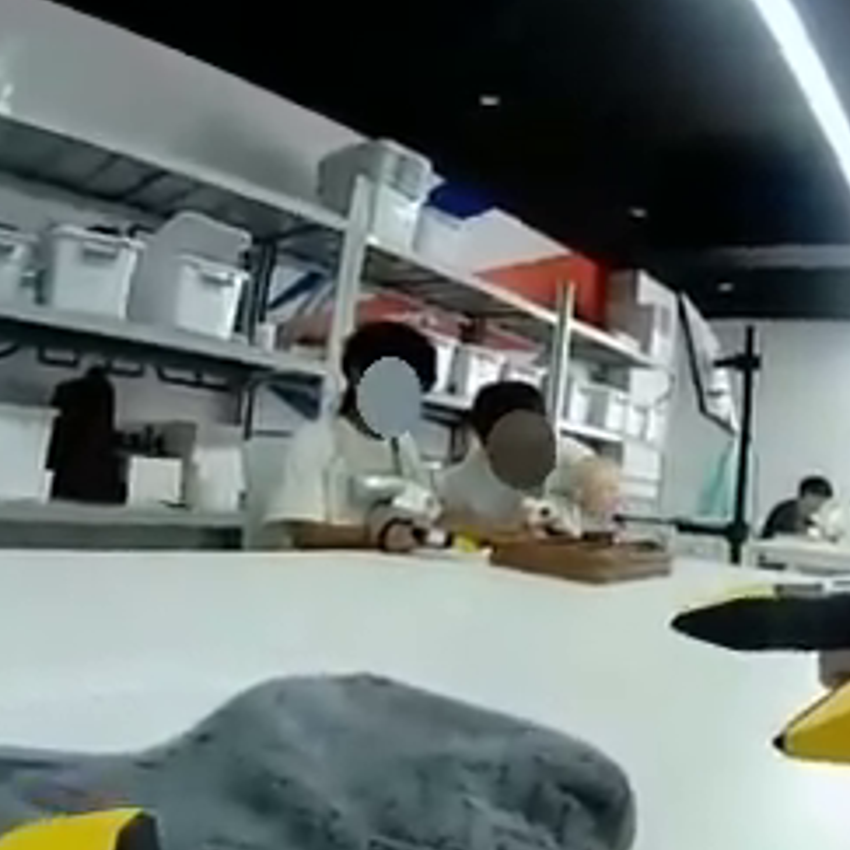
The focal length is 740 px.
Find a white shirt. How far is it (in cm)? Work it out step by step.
Position in the image: (330, 452)
Opposite edges: (281, 470), (428, 470)
Size in pixels = 428 - 281 = 147 px
Real size ≈ 37.4 cm
Depth = focal length * real size / size in pixels = 740 * 37.4 / 147 = 188.3 cm
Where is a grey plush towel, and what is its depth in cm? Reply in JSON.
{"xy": [362, 830], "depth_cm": 21.2}
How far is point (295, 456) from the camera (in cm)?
171.1
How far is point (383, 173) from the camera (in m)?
2.758
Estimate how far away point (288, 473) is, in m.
1.696
